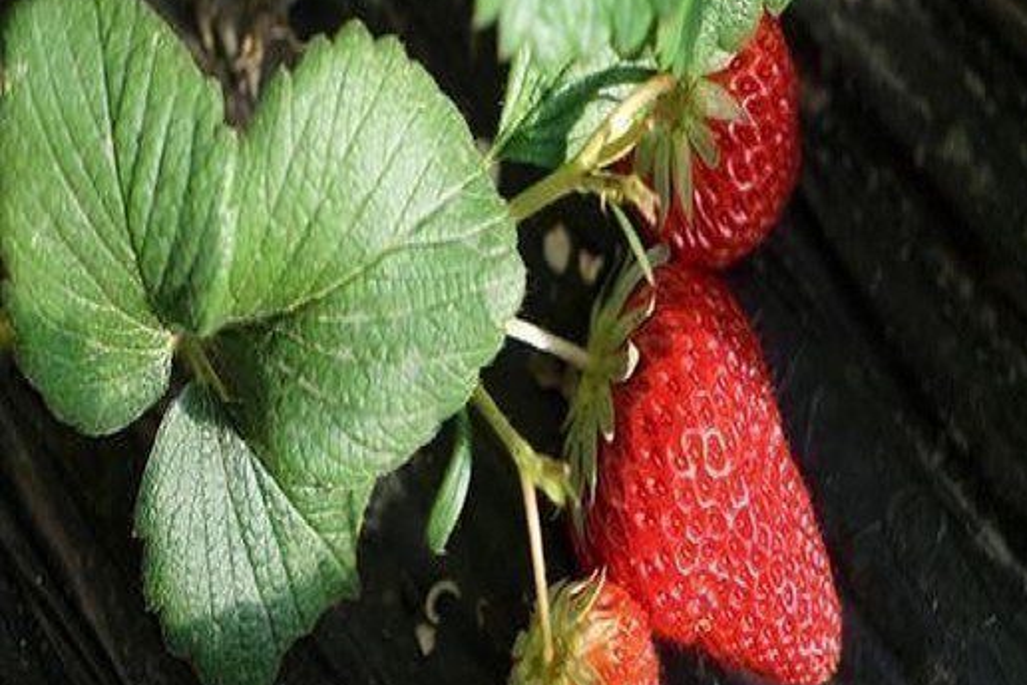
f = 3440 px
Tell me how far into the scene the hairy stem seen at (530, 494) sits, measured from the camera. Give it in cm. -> 36.9
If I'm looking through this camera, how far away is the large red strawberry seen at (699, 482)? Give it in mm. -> 367
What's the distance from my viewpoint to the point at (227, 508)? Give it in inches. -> 13.8
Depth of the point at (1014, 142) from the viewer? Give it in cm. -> 37.6
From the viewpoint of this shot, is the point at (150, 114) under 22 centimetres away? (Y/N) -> N
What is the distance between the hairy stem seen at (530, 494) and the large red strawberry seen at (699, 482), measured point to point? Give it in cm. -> 1.8
